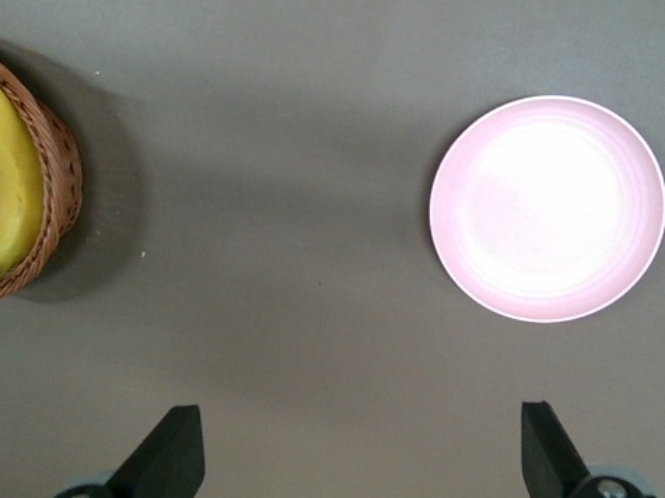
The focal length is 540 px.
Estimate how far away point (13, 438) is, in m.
0.61
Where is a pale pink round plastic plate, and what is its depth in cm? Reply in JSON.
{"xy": [549, 203], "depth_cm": 47.2}
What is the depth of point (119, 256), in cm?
54.8
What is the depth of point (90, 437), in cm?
59.8
